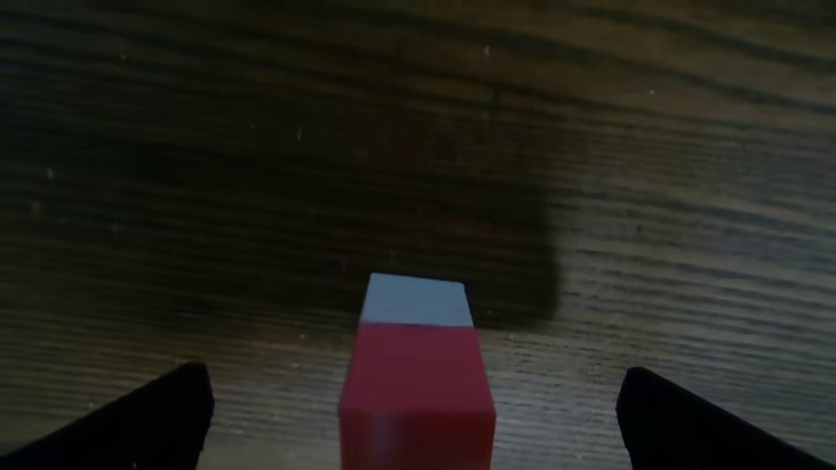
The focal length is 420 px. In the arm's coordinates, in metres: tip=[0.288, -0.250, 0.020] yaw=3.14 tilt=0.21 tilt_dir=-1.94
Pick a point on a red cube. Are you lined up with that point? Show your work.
Red cube: at (416, 384)
Spot straight below the gripper: (408, 334)
Offset right in the picture ≈ 0.000 m
Offset up in the picture ≈ 0.016 m, ignoring height (the point only appears below the landing spot because of the viewpoint)
Picture right, in the arm's axes = (cos(yaw), sin(yaw)) = (cos(3.14), sin(3.14)) = (-1.000, 0.002)
Picture up, in the arm's axes = (-sin(yaw), cos(yaw)) = (-0.002, -1.000)
Move = offset right * picture right + offset up * picture up = 0.000 * (-1.000, 0.002) + 0.016 * (-0.002, -1.000) = (0.000, -0.016) m
New position = tip + move = (0.288, -0.250) + (0.000, -0.016) = (0.288, -0.266) m
Length of the move = sqrt(0.000^2 + (-0.016)^2) = 0.016 m
Lined up (within 0.02 m)? 0.016 < 0.02, so yes
